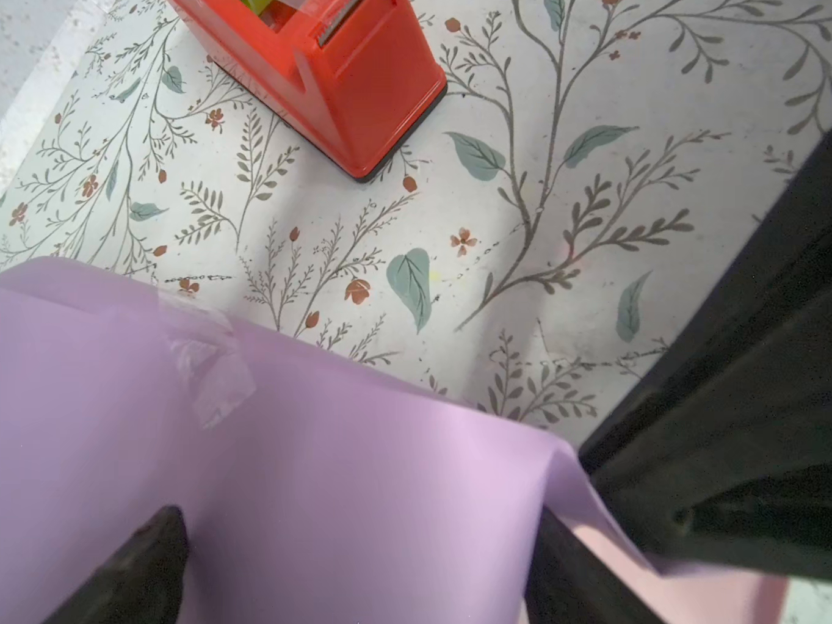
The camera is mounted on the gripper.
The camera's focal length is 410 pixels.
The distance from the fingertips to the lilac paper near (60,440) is 8cm.
